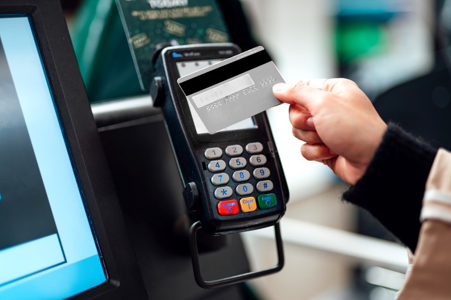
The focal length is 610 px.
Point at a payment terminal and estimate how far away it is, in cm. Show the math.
Location: (219, 159)
Edge pixels: (176, 47), (263, 274)
Size in pixels = √((263 − 176)² + (274 − 47)²) = 243 px
Actual size ≈ 21.4 cm
Depth = focal length × actual size ÷ size in pixels = 610 × 21.4 ÷ 243 = 53.7 cm
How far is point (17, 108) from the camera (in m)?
0.469
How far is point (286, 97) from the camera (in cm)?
53.3
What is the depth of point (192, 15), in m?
0.652
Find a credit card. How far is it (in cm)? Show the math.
Location: (232, 89)
Edge pixels: (193, 105), (277, 70)
Size in pixels = √((277 − 193)² + (105 − 70)²) = 91 px
Actual size ≈ 8.0 cm
Depth = focal length × actual size ÷ size in pixels = 610 × 8.0 ÷ 91 = 53.6 cm
